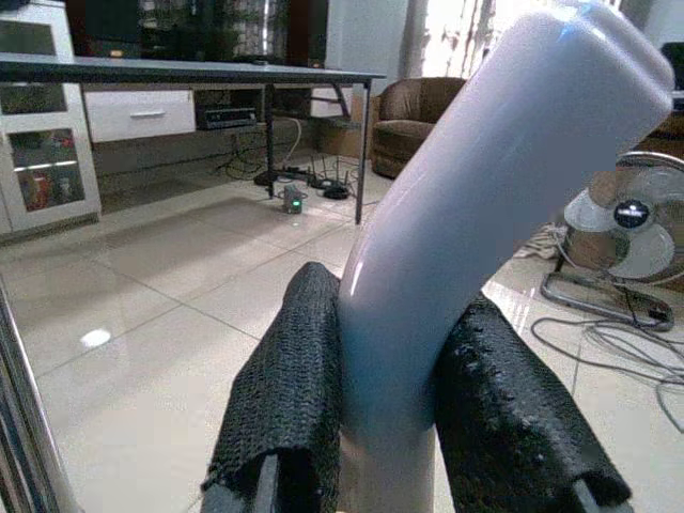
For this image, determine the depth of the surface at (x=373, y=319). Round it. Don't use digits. Seven centimetres.
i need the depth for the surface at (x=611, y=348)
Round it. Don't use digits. One hundred fifteen centimetres.
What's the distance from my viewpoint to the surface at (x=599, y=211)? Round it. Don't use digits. One hundred thirty-three centimetres.
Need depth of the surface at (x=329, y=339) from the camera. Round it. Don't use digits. Seven centimetres.
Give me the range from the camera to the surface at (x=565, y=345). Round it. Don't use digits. One hundred fourteen centimetres.
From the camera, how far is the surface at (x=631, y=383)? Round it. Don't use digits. One hundred three centimetres.
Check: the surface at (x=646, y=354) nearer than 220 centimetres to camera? Yep.
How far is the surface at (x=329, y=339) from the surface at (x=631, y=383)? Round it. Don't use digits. One hundred twenty-two centimetres.
